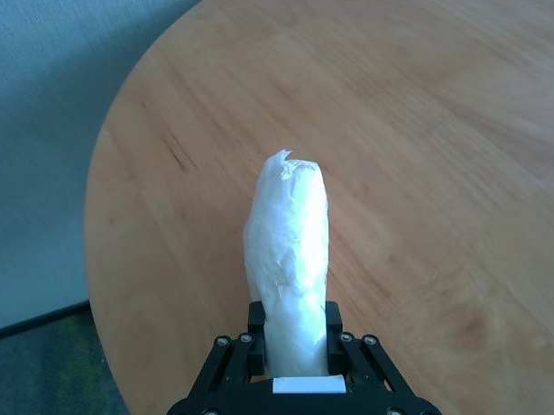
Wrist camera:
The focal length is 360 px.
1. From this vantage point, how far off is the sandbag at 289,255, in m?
About 0.166 m.
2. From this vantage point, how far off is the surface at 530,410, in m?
About 0.170 m.
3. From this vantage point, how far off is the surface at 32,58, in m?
About 0.401 m.
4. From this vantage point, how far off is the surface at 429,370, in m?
About 0.182 m.
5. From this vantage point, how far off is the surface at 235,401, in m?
About 0.099 m.
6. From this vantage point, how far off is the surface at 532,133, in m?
About 0.255 m.
